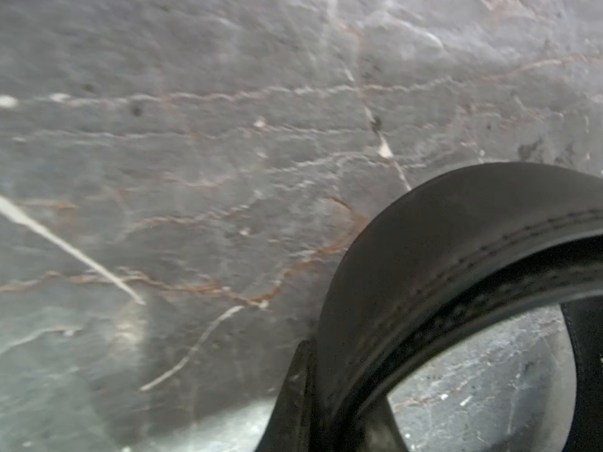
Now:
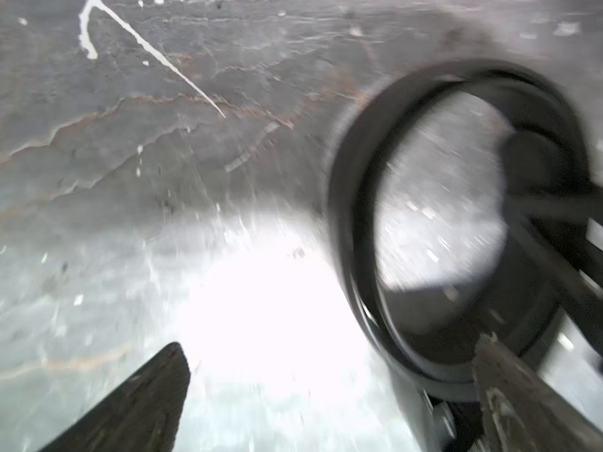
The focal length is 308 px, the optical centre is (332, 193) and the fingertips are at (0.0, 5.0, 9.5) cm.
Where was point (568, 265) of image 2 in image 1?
out of view
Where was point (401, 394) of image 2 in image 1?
out of view
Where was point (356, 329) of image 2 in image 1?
out of view
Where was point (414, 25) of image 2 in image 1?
[475, 139]
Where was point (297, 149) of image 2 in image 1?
[273, 340]
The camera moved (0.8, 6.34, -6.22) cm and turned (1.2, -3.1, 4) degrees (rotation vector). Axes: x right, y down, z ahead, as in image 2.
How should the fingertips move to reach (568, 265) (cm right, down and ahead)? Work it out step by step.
Same point in image 1: out of view, so can't triangulate
Depth by eye ≈ 14.9 cm
Right of the camera ≈ 11.5 cm
Down from the camera ≈ 3.3 cm
Offset = (right, down, depth) − fingertips = (11.5, 3.3, 14.9) − (0.0, 5.0, 9.5) = (11.5, -1.7, 5.4) cm
Between the fingers? no
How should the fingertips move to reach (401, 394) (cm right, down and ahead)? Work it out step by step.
Same point in image 1: out of view, so can't triangulate
Depth by eye ≈ 18.7 cm
Right of the camera ≈ 4.2 cm
Down from the camera ≈ 11.4 cm
Offset = (right, down, depth) − fingertips = (4.2, 11.4, 18.7) − (0.0, 5.0, 9.5) = (4.2, 6.4, 9.2) cm
Between the fingers? no
